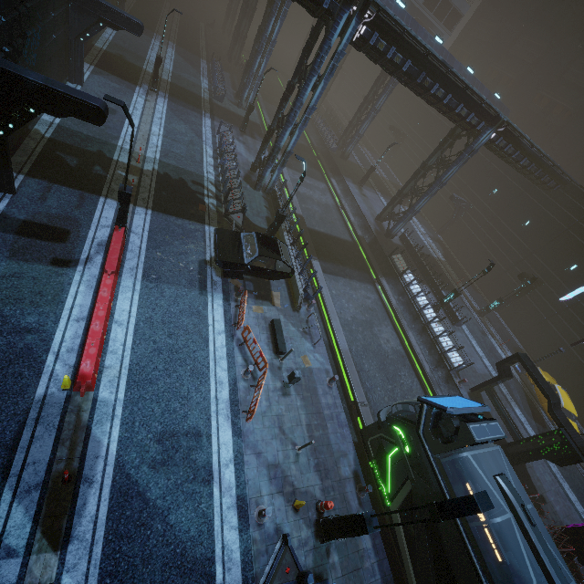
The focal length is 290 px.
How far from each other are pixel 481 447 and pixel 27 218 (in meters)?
25.1

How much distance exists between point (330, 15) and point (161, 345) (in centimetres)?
1803

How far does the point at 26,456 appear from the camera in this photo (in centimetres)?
752

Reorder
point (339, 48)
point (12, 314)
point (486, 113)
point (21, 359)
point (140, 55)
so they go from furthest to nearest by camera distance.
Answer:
point (140, 55), point (486, 113), point (339, 48), point (12, 314), point (21, 359)

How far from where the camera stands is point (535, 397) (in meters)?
23.1

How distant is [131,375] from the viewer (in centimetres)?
989

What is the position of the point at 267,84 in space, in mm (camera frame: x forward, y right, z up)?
(46969, -3890, 33392)

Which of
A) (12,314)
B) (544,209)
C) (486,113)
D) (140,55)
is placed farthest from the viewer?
(544,209)

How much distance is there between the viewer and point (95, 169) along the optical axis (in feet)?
49.3

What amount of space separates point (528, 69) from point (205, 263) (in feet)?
202

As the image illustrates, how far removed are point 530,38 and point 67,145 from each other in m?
66.8

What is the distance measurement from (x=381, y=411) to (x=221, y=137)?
21.6 meters

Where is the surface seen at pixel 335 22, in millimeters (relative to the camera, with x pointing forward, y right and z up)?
(15031, 2231, 13880)

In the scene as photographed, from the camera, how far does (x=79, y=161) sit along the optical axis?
14.8 meters

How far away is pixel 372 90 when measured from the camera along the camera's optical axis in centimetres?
3419

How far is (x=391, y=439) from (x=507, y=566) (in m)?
4.52

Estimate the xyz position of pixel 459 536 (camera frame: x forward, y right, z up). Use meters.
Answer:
(8.61, 4.94, -7.20)

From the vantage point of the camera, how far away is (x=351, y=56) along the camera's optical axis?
63.6m

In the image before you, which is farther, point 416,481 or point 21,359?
point 416,481

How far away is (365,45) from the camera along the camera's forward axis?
1611cm

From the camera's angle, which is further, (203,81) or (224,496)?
(203,81)

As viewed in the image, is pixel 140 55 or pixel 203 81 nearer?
pixel 140 55

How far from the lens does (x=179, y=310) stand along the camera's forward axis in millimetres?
12320
